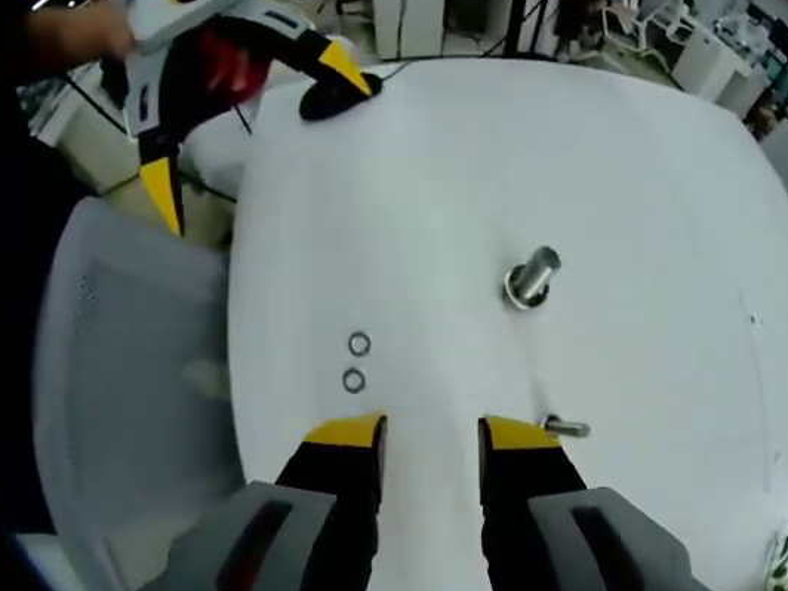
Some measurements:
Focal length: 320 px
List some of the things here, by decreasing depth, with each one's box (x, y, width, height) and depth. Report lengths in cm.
black computer mouse: [299, 73, 85, 48]; 30.9 cm
small metal ring: [348, 330, 24, 27]; 23.1 cm
small metal ring: [342, 367, 24, 27]; 22.0 cm
metal bolt: [504, 246, 57, 64]; 21.1 cm
metal bolt: [539, 415, 52, 23]; 19.4 cm

